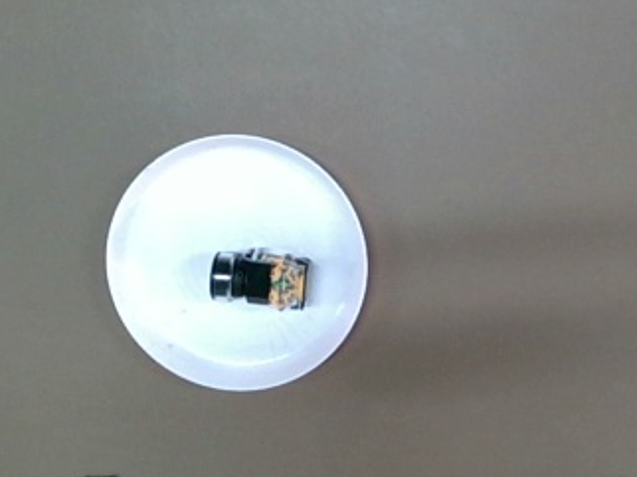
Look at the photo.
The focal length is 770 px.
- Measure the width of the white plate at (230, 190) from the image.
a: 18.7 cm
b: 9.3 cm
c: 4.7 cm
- a
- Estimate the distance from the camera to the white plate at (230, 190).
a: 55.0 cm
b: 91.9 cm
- a
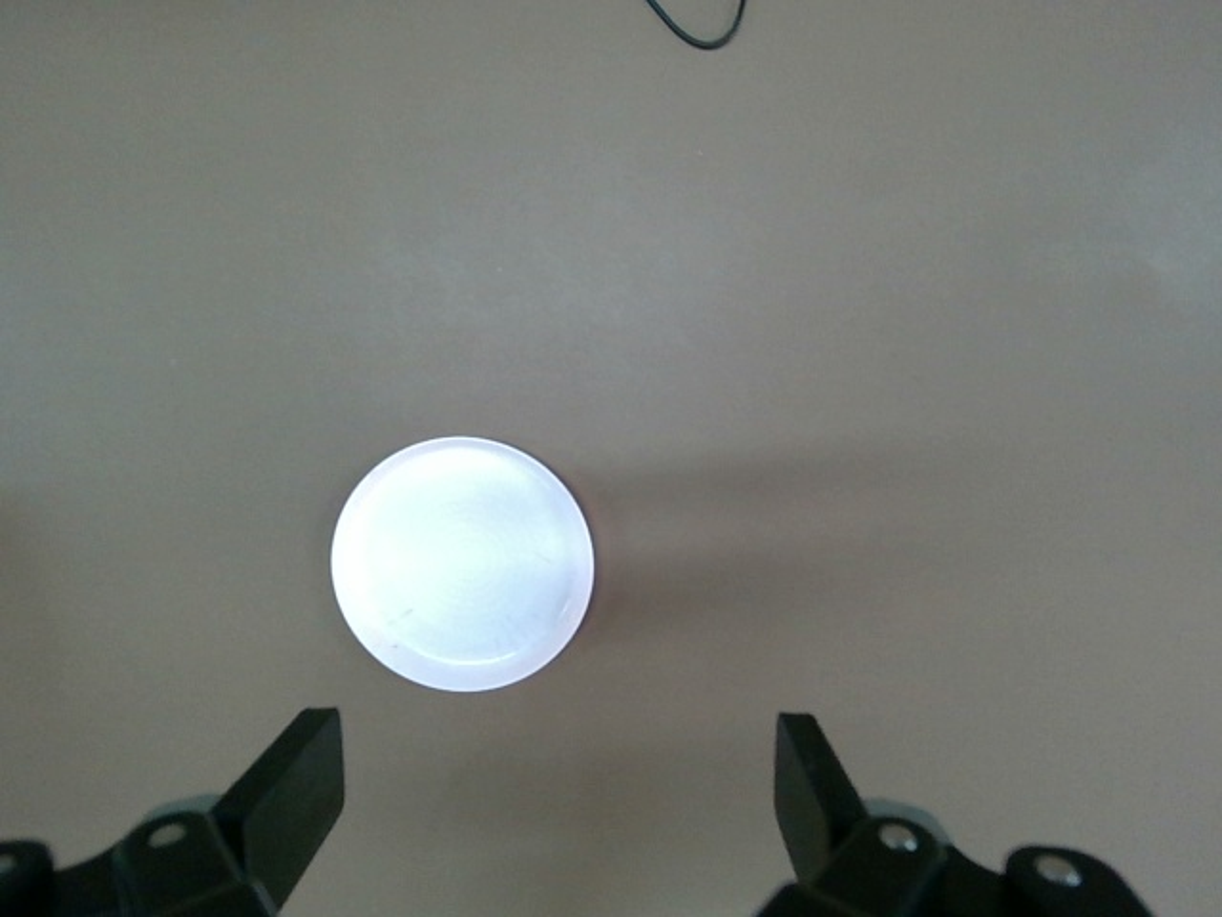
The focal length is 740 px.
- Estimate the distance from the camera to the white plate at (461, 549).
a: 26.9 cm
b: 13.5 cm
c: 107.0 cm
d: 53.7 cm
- d
